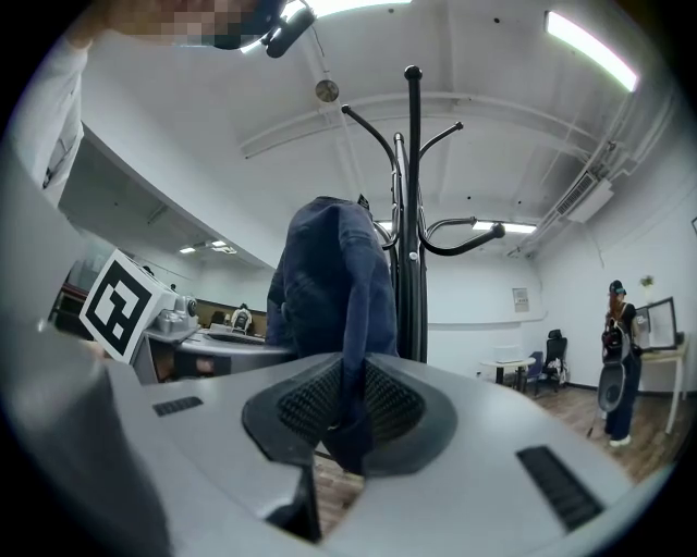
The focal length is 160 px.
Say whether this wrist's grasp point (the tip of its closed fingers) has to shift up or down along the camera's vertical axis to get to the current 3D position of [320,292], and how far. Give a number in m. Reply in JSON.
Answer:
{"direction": "up", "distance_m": 0.040}

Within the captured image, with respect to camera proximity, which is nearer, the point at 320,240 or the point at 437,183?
the point at 320,240

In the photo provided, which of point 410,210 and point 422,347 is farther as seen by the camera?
point 410,210

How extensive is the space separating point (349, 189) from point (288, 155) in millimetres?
1107

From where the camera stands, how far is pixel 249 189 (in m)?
2.22

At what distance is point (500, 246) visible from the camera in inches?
107.68

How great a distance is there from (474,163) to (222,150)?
11.341 ft

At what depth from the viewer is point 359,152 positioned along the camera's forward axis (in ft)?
6.34

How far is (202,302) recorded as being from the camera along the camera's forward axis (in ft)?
15.20

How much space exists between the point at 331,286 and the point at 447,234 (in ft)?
11.72

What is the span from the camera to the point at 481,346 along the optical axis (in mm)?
2632

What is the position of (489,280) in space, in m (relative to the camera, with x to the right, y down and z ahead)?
(2.968, 0.100, 2.889)

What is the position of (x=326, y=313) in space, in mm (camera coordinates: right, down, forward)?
(-19, 30, 126)

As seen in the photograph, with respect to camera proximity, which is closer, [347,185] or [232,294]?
[347,185]

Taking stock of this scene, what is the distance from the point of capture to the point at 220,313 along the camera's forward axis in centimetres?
426.0

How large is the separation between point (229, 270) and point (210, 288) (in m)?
1.07

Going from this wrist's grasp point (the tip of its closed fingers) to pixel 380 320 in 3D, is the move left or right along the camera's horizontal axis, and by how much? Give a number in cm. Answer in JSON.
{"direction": "right", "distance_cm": 3.0}

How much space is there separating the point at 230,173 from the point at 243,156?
34.5 centimetres

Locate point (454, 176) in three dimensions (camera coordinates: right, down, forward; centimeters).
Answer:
(155.7, -147.2, 199.0)

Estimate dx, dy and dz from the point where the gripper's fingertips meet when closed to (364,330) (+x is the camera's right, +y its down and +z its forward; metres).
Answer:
(0.017, -0.016, 0.002)

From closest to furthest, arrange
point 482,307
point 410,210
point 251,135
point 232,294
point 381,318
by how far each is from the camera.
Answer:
point 381,318 → point 410,210 → point 251,135 → point 482,307 → point 232,294

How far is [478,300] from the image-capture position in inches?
113.04

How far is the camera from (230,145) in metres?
1.61

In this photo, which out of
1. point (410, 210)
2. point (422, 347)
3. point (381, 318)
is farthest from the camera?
point (410, 210)

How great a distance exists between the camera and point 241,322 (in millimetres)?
3744

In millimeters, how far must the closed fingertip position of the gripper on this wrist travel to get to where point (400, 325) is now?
98

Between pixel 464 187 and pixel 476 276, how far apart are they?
1895 mm
